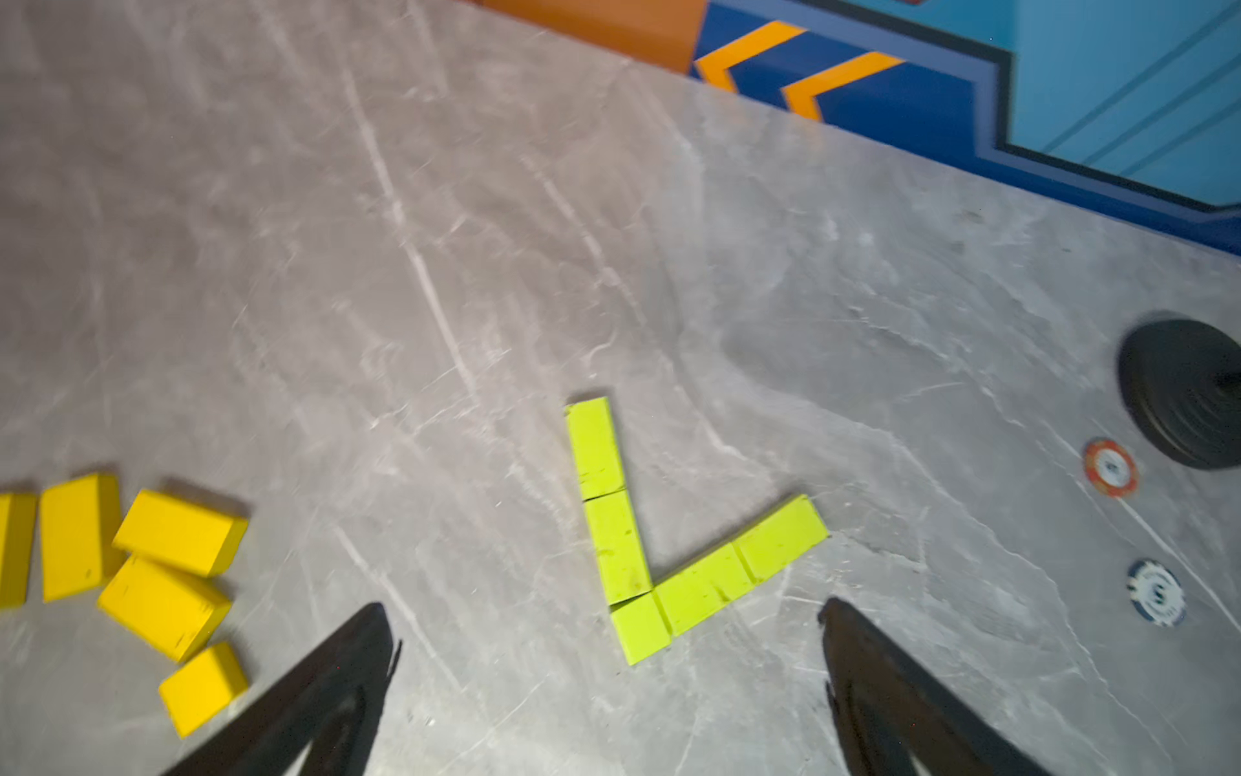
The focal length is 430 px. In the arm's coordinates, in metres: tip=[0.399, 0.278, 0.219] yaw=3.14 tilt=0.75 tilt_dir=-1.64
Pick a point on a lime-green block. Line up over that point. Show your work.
Lime-green block: pixel (790, 529)
Going straight down, the gripper lands at: (588, 552)
Gap right in the image ≈ 0.136 m
Gap up in the image ≈ 0.015 m
Image right, in the arm's axes = (cos(yaw), sin(yaw)) = (cos(3.14), sin(3.14)) = (-1.000, 0.002)
Image up, in the arm's axes = (-sin(yaw), cos(yaw)) = (-0.002, -1.000)
Move = gap right × image right + gap up × image up = 0.136 × (-1.000, 0.002) + 0.015 × (-0.002, -1.000) = (-0.136, -0.015) m
Goal = tip + move = (0.399, 0.278) + (-0.136, -0.015) = (0.263, 0.263) m
Distance to move = √((-0.136)² + (-0.015)²) = 0.137 m
Already lined up (within 0.02 m)? 0.137 ≥ 0.02, so no
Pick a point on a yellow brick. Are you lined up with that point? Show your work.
Yellow brick: pixel (161, 602)
Going straight down, the gripper lands at: (588, 552)
Gap right in the image ≈ -0.249 m
Gap up in the image ≈ -0.026 m
Image right, in the arm's axes = (cos(yaw), sin(yaw)) = (cos(3.14), sin(3.14)) = (-1.000, 0.002)
Image up, in the arm's axes = (-sin(yaw), cos(yaw)) = (-0.002, -1.000)
Move = gap right × image right + gap up × image up = -0.249 × (-1.000, 0.002) + (-0.026) × (-0.002, -1.000) = (0.249, 0.026) m
Goal = tip + move = (0.399, 0.278) + (0.249, 0.026) = (0.648, 0.304) m
Distance to move = √(0.249² + 0.026²) = 0.250 m
Lined up (within 0.02 m)? 0.250 ≥ 0.02, so no
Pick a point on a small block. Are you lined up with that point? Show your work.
Small block: pixel (174, 531)
Going straight down, the gripper lands at: (588, 552)
Gap right in the image ≈ -0.251 m
Gap up in the image ≈ 0.010 m
Image right, in the arm's axes = (cos(yaw), sin(yaw)) = (cos(3.14), sin(3.14)) = (-1.000, 0.002)
Image up, in the arm's axes = (-sin(yaw), cos(yaw)) = (-0.002, -1.000)
Move = gap right × image right + gap up × image up = -0.251 × (-1.000, 0.002) + 0.010 × (-0.002, -1.000) = (0.251, -0.011) m
Goal = tip + move = (0.399, 0.278) + (0.251, -0.011) = (0.650, 0.267) m
Distance to move = √(0.251² + (-0.011)²) = 0.251 m
Lined up (within 0.02 m)? 0.251 ≥ 0.02, so no
